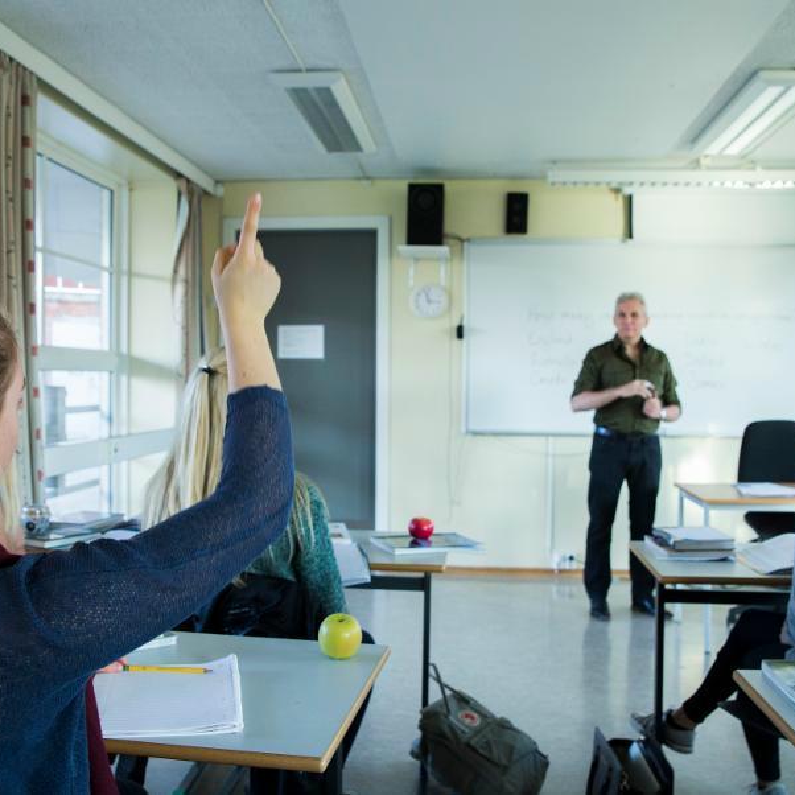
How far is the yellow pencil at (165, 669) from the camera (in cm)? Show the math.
Edges: (122, 668), (208, 670)
Actual size across the view ≈ 15.9 cm
Size in the image = sqrt((208 - 122)^2 + (670 - 668)^2) = 86 px
Focal length ≈ 800 px
Distance from the camera = focal length * actual size / size in the image = 800 * 15.9 / 86 = 147.9 cm
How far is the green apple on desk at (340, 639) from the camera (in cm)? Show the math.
Edges: (340, 613), (340, 660)
Actual size across the view ≈ 8.9 cm
Size in the image = 660 - 613 = 47 px
Distance from the camera = focal length * actual size / size in the image = 800 * 8.9 / 47 = 151.5 cm
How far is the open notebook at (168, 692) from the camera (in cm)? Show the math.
Edges: (97, 709), (242, 695)
Actual size across the view ≈ 24.0 cm
Size in the image = sqrt((242 - 97)^2 + (709 - 695)^2) = 146 px
Distance from the camera = focal length * actual size / size in the image = 800 * 24.0 / 146 = 131.5 cm
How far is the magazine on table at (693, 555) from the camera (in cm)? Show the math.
Edges: (642, 547), (732, 558)
Actual size across the view ≈ 28.6 cm
Size in the image = sqrt((732 - 642)^2 + (558 - 547)^2) = 91 px
Distance from the camera = focal length * actual size / size in the image = 800 * 28.6 / 91 = 251.4 cm
